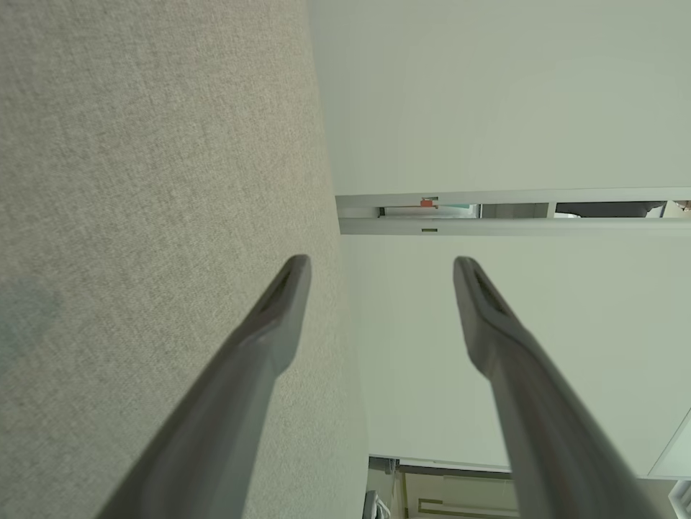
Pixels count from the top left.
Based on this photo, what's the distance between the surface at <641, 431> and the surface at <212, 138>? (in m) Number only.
1.387
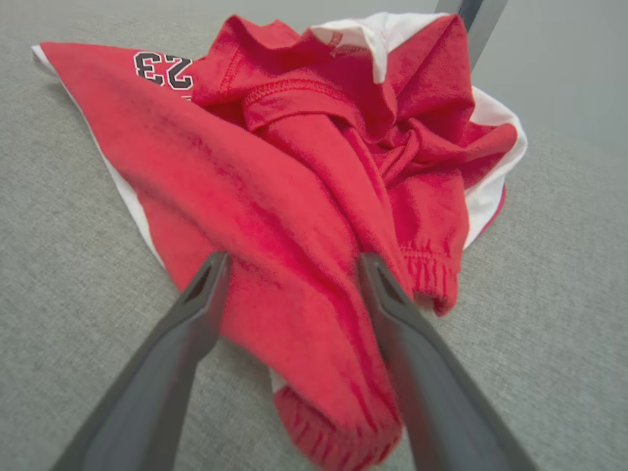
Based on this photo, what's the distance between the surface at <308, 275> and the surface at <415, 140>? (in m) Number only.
0.096
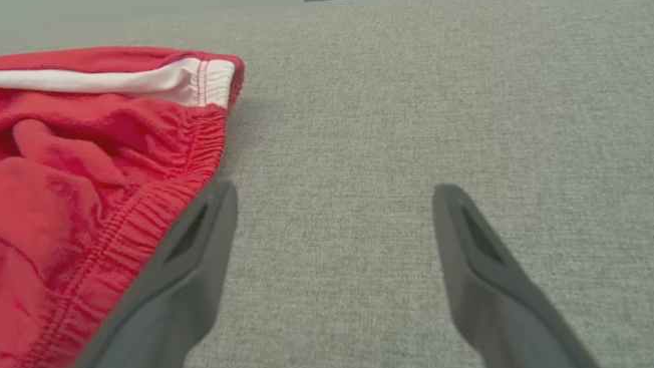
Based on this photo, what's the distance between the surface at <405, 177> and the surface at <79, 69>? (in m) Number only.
0.152
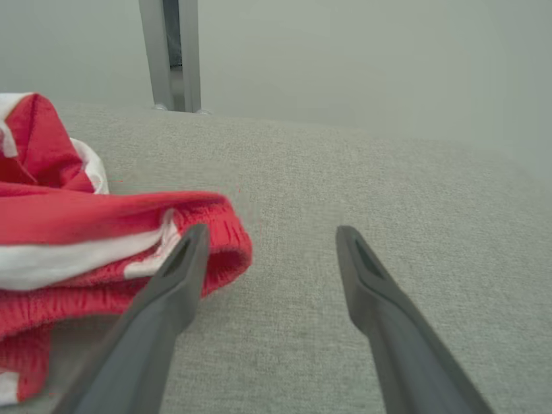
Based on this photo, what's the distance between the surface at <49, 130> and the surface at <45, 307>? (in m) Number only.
0.119
